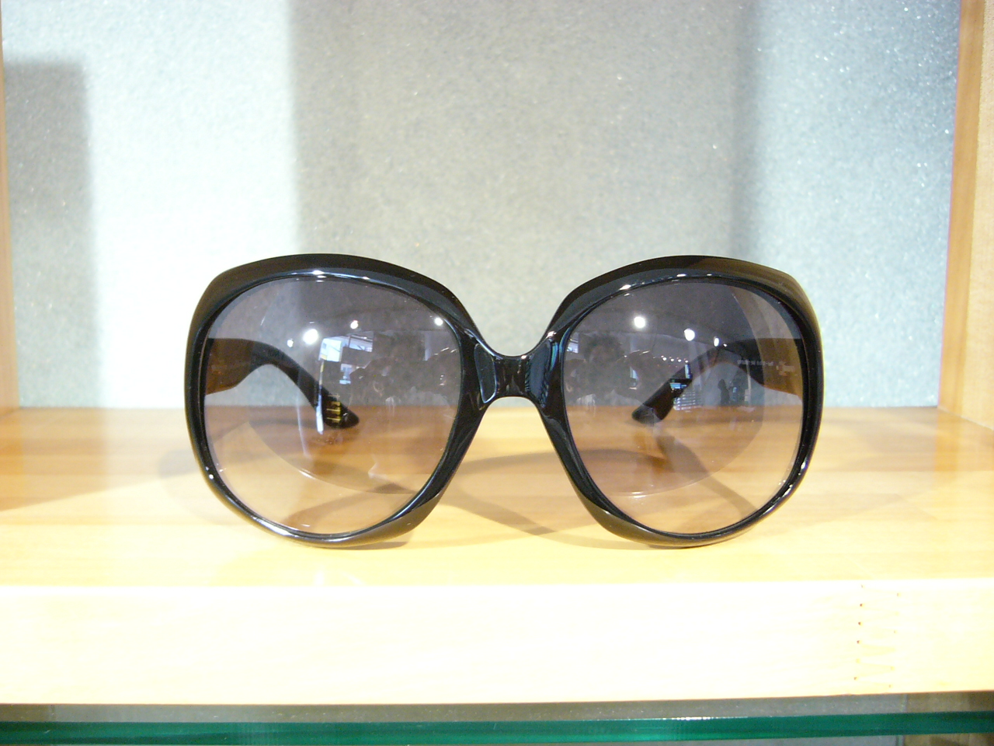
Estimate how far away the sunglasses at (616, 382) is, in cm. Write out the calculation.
Opposite edges: (187, 398), (823, 402)
Actual size ≈ 17.8 cm
Size in pixels = √((823 - 187)² + (402 - 398)²) = 636 px
Focal length ≈ 1000 px
Distance = focal length · actual size / size in pixels = 1000 · 17.8 / 636 = 28.0 cm
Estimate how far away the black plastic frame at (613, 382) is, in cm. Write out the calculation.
Opposite edges: (187, 398), (821, 398)
Actual size ≈ 17.7 cm
Size in pixels = 821 - 187 = 634 px
Distance = focal length · actual size / size in pixels = 1000 · 17.7 / 634 = 27.9 cm
